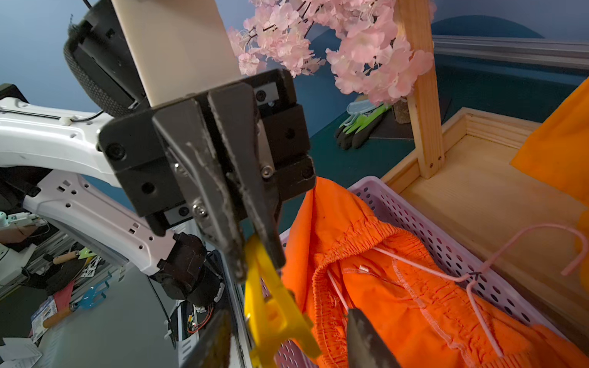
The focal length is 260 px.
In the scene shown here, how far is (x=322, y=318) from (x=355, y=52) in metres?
0.288

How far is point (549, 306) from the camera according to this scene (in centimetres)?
30.5

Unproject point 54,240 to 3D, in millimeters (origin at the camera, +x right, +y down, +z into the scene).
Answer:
(-994, 219, 1028)

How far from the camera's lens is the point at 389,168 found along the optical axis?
1.866ft

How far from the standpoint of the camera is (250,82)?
133 mm

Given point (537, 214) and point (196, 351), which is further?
point (537, 214)

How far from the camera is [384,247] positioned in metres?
0.360

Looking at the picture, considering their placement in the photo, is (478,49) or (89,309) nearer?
(478,49)

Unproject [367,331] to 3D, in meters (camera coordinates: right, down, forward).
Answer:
(0.022, 0.042, 0.080)

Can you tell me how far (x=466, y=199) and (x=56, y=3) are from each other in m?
0.818

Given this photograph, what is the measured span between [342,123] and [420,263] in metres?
0.479

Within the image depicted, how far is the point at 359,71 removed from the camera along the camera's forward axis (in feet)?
1.084

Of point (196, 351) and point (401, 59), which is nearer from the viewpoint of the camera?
point (196, 351)

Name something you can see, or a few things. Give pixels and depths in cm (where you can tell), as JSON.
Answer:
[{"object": "purple basket", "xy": [446, 252], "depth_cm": 33.9}, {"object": "yellow clothespin", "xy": [273, 319]}]

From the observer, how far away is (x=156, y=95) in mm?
142

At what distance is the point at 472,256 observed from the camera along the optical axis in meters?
0.306

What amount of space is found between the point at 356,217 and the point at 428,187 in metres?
0.201

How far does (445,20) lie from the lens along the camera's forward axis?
0.655 m
